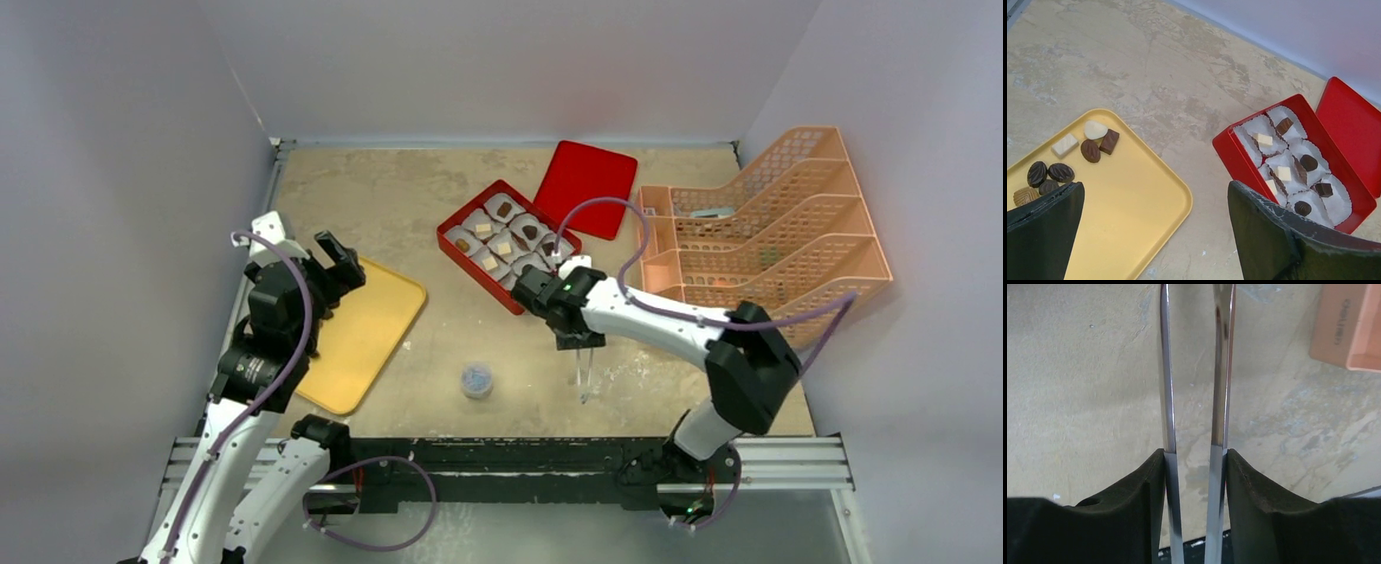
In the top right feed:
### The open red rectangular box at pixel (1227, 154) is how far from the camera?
It's about 46.0 cm away.

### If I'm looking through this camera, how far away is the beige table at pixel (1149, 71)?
I'd estimate 49.2 cm.

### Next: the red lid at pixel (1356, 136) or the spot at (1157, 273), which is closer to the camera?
That's the spot at (1157, 273).

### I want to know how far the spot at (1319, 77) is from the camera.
Estimated at 70.0 cm.

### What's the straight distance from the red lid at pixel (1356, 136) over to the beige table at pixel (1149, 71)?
I get 49.9 cm.

